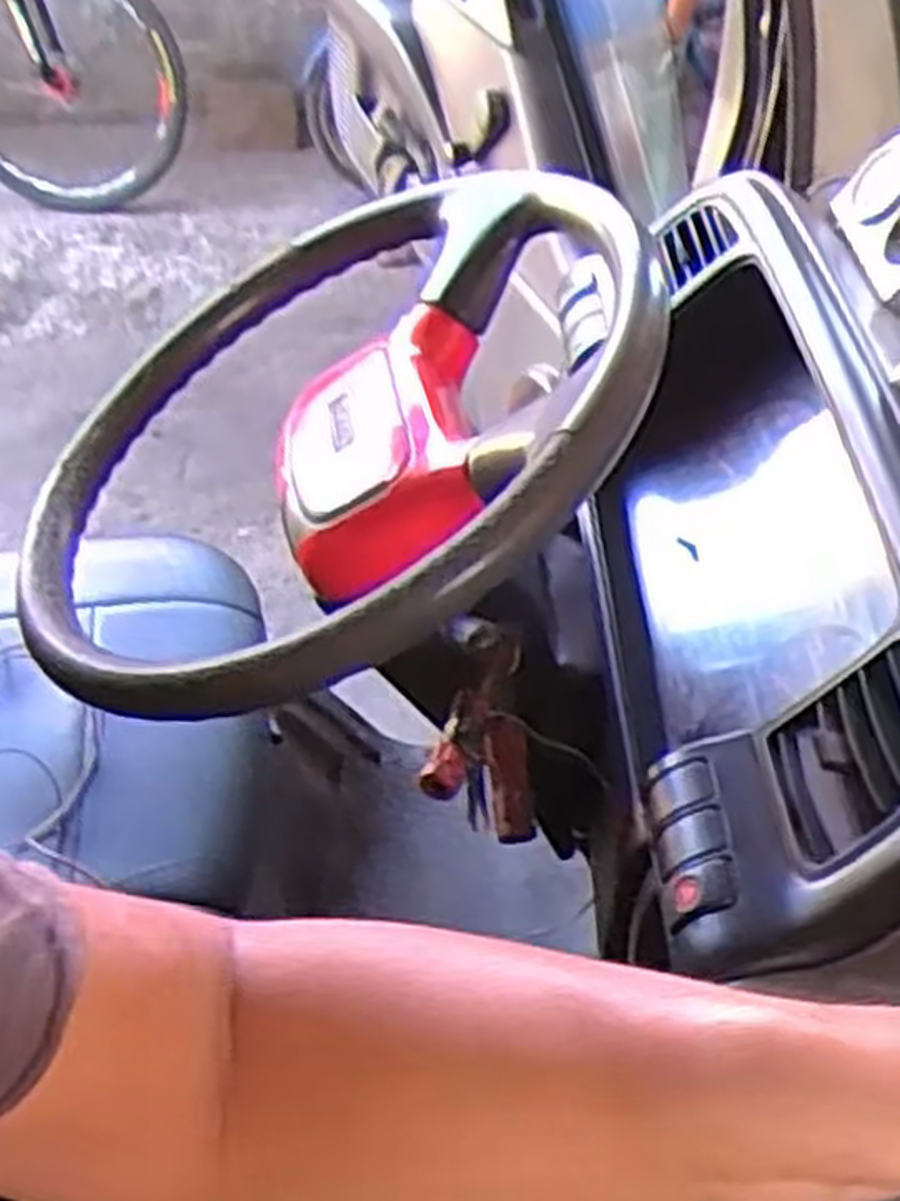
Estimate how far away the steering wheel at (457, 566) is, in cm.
71.5
